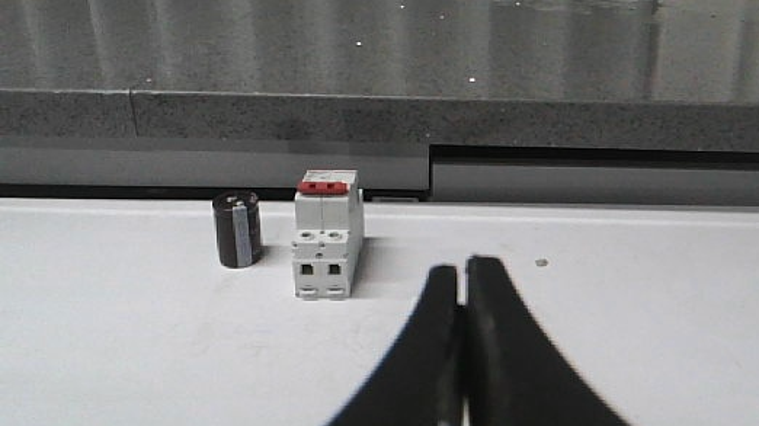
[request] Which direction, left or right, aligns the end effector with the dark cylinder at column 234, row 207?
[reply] Left
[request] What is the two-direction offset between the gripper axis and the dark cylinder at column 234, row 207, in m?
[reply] 0.155 metres to the left, 0.149 metres down
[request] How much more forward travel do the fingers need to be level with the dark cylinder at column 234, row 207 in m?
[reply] 0.326 metres
